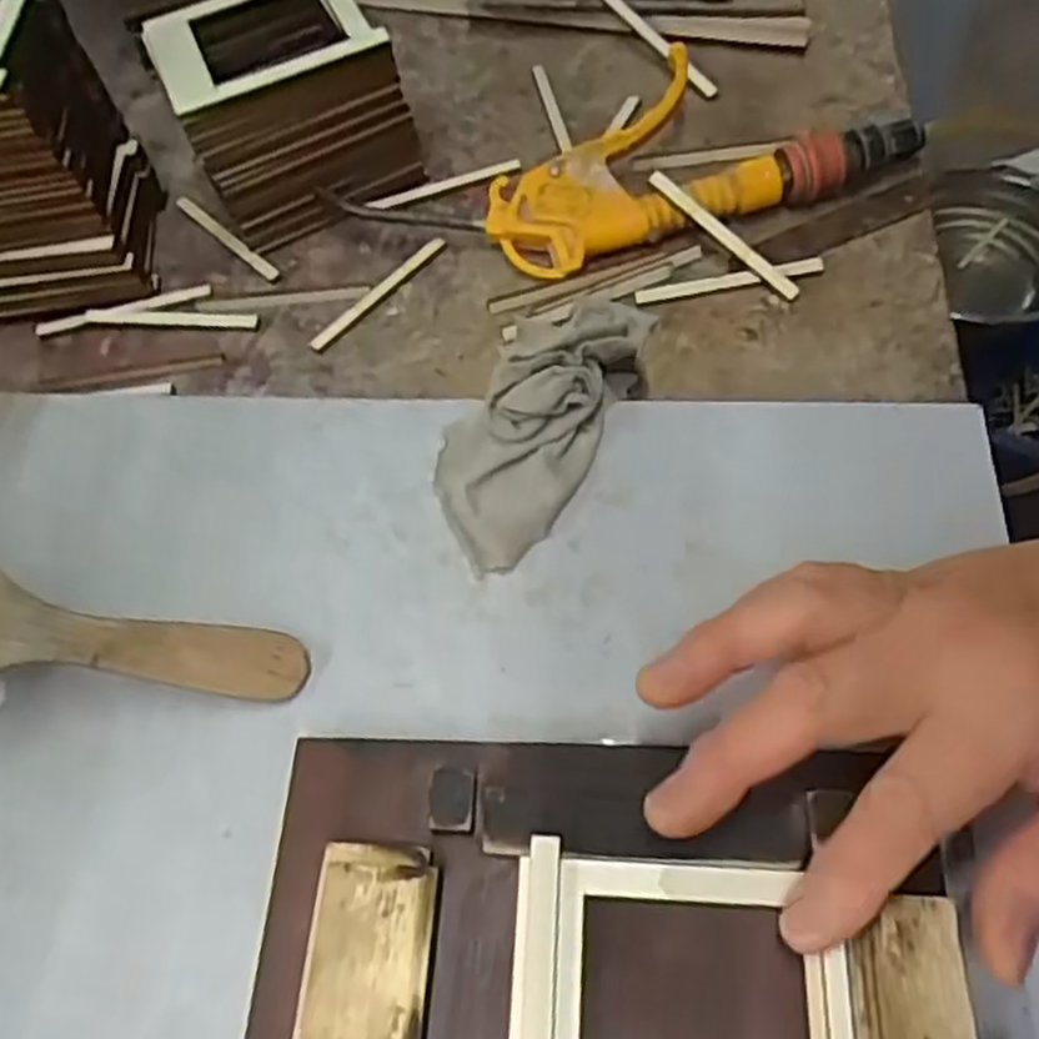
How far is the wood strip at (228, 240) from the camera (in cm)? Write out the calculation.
Edges: (177, 198), (278, 280)
Physical size ≈ 6.2 cm
Size in pixels = √((278 − 177)² + (280 − 198)²) = 130 px
Focal length ≈ 910 px
Distance from the camera = focal length × physical size ÷ size in pixels = 910 × 6.2 ÷ 130 = 43.4 cm
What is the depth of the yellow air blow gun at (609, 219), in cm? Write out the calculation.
Edges: (503, 252), (922, 125)
Physical size ≈ 19.8 cm
Size in pixels = √((922 − 503)² + (252 − 125)²) = 438 px
Distance from the camera = focal length × physical size ÷ size in pixels = 910 × 19.8 ÷ 438 = 41.1 cm
